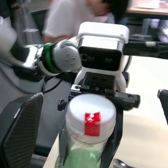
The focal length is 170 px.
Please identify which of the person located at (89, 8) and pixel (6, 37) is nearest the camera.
pixel (6, 37)
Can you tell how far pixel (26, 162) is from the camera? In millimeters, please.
71 mm
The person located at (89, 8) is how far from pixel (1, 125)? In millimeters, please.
954 mm
